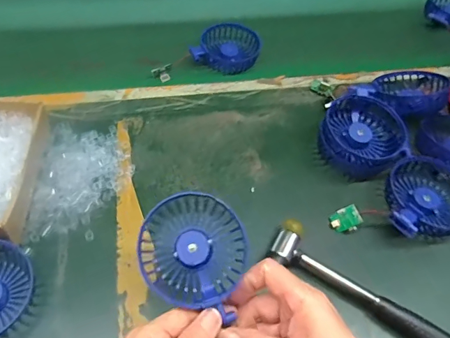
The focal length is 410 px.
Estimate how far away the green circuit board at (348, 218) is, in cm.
44.1
